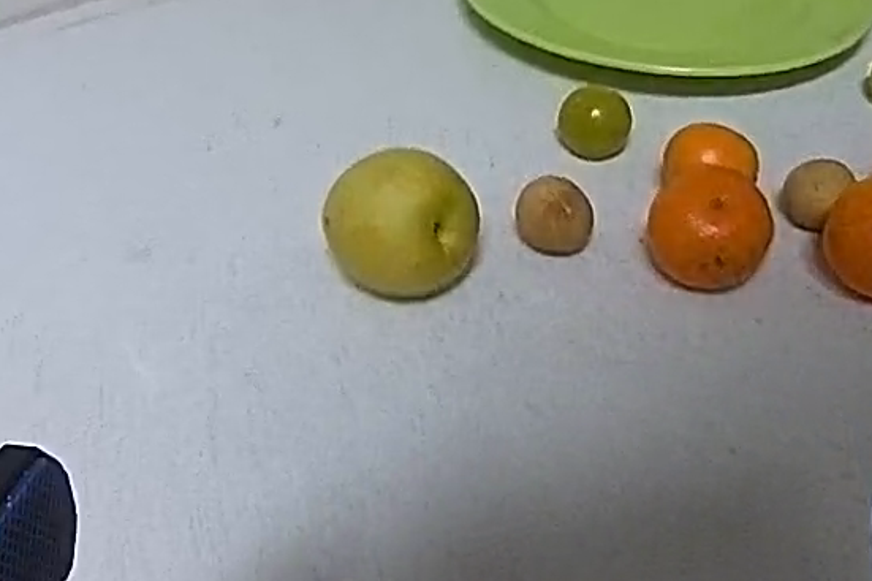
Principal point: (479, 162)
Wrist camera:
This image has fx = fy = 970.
Give three numbers, x, y, z, in inches: the position of the yellow-green apple relative to the camera, with axes x right, y down, z forward.
Answer:
-0.9, 0.6, 12.1
